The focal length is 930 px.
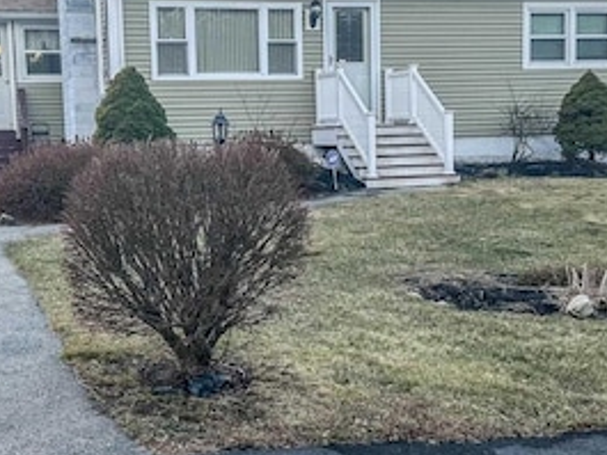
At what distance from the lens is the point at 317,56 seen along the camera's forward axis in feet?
57.1

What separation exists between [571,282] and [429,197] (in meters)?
5.18

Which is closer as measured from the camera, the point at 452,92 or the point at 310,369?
the point at 310,369

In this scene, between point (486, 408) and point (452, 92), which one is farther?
point (452, 92)

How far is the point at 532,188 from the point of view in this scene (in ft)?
50.1

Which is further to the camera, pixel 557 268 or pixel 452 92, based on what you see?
pixel 452 92

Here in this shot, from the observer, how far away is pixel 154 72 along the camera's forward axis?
1655 cm

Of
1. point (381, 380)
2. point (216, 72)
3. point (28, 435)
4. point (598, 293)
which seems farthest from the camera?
point (216, 72)

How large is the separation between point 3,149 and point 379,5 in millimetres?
9151

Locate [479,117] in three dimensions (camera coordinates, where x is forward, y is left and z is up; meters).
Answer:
(18.54, -3.47, 2.18)

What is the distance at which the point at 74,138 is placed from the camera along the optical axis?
18854 mm

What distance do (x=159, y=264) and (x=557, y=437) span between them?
254 cm

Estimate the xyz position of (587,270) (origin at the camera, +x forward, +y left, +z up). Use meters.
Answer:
(9.38, -2.81, -0.43)

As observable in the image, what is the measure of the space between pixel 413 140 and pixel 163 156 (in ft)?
37.5

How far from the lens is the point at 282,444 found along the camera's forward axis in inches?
203

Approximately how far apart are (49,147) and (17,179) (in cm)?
109

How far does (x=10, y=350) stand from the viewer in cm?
700

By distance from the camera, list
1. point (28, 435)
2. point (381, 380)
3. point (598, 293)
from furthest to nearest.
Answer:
point (598, 293) → point (381, 380) → point (28, 435)

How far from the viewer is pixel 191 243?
554 centimetres

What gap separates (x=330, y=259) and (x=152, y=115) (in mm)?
6314

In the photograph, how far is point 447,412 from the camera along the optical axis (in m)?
5.76

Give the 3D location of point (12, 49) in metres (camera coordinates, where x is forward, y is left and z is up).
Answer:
(21.65, 6.88, 4.22)

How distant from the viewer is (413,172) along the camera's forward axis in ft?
53.0
